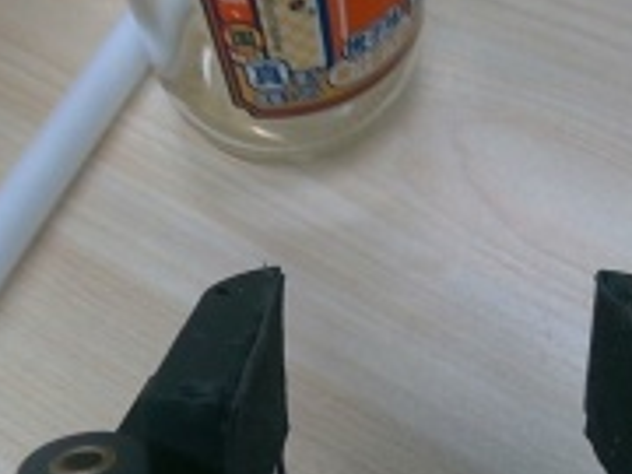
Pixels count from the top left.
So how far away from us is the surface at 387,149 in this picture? The estimated depth of the surface at 387,149 from the camera is 0.181 m.
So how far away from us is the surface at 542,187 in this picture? The estimated depth of the surface at 542,187 from the camera is 0.172 m.
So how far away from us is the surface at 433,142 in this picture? The estimated depth of the surface at 433,142 from the camera is 0.181 m.
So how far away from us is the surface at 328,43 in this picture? The estimated depth of the surface at 328,43 from the camera is 0.144 m.
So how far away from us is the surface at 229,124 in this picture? The estimated depth of the surface at 229,124 from the camera is 0.168 m.
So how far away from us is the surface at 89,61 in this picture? The estimated depth of the surface at 89,61 from the camera is 0.203 m.
